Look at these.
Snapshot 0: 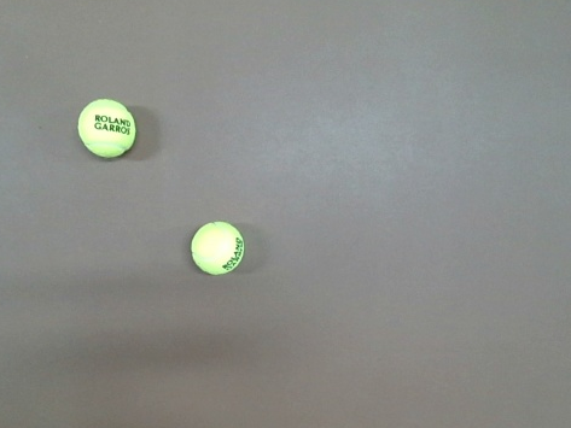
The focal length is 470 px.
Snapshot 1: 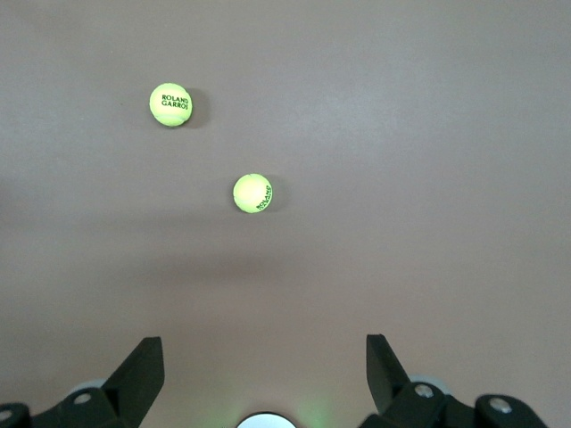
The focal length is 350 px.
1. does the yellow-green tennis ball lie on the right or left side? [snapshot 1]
left
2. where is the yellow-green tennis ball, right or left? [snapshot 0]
left
